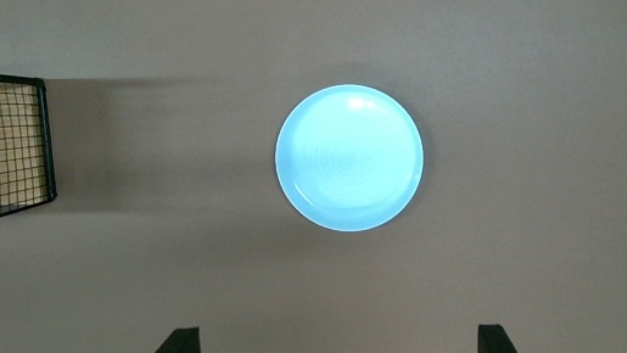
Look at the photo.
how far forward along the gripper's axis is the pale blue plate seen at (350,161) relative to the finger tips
441 mm
